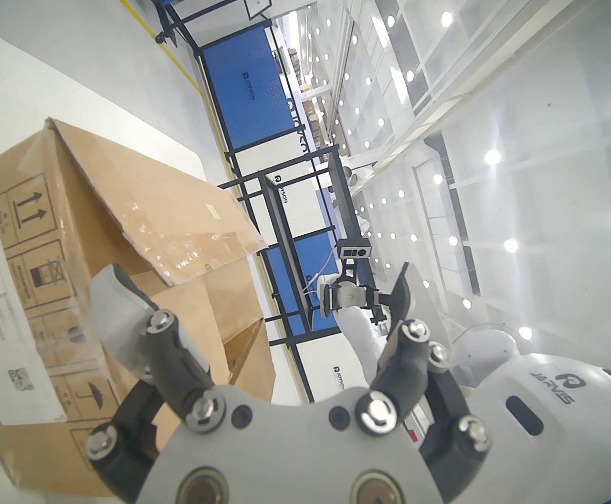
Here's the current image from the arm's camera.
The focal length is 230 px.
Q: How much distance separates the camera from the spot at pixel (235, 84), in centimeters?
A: 287.2 cm
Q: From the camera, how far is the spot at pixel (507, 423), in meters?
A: 0.299 m
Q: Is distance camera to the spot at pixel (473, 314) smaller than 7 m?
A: yes
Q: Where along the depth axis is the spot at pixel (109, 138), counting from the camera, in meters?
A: 0.366 m
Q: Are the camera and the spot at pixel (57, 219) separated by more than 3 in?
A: yes
